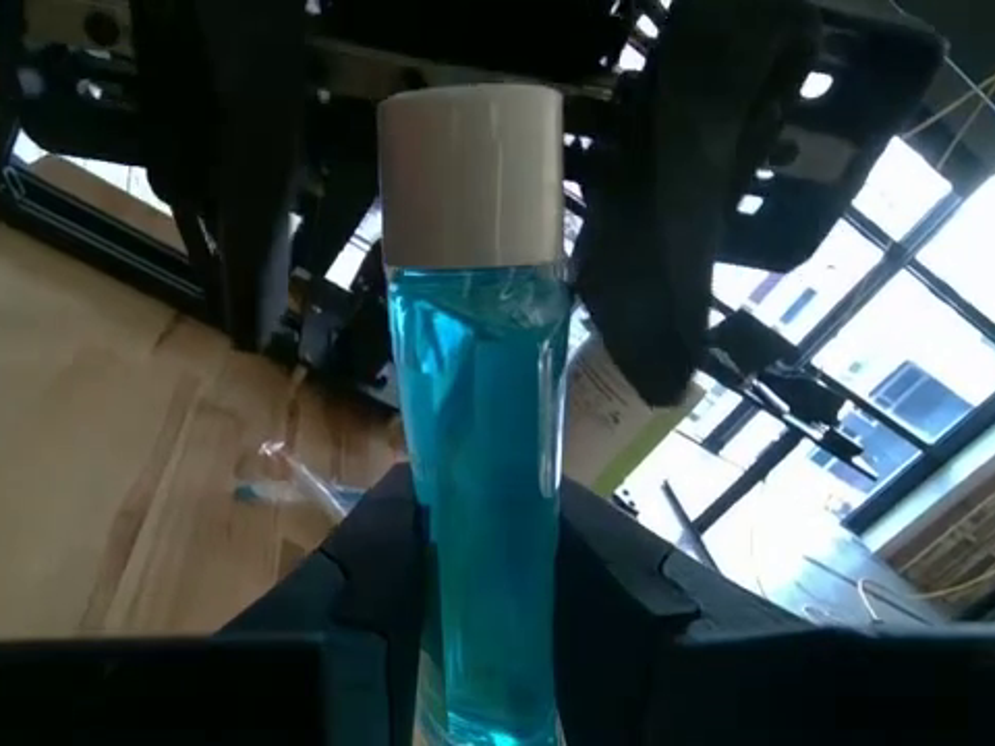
How wide is the white cap at 471,168 from the gripper's point of view? 2.3cm.
